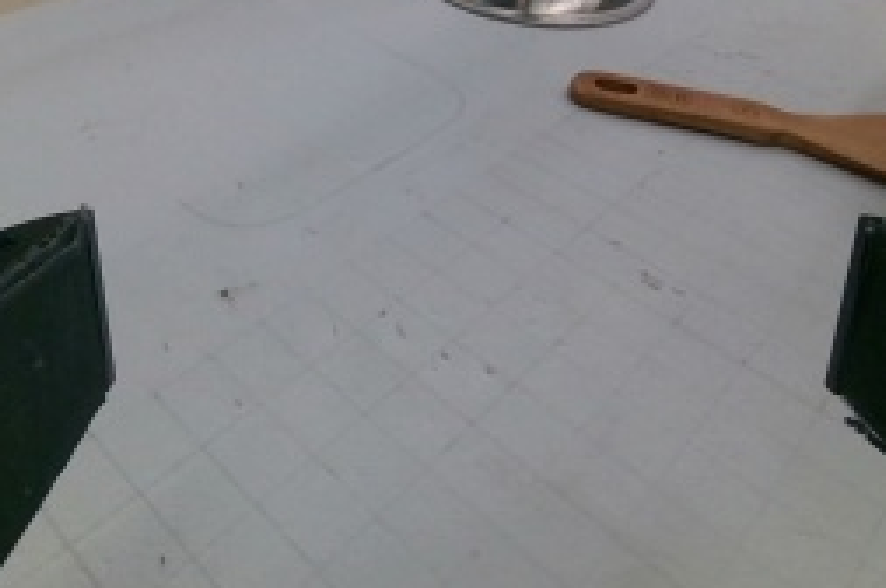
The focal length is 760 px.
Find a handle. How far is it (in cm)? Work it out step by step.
Position in the image: (730, 117)
Edges: (572, 84), (788, 129)
Size in the image = √((788 − 572)² + (129 − 84)²) = 221 px
True size ≈ 9.7 cm
Distance = focal length × true size ÷ size in the image = 760 × 9.7 ÷ 221 = 33.4 cm
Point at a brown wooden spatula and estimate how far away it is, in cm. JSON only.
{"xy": [873, 145], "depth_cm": 33.4}
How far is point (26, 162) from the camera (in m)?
0.308
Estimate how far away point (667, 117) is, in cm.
34.8
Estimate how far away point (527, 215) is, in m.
0.296
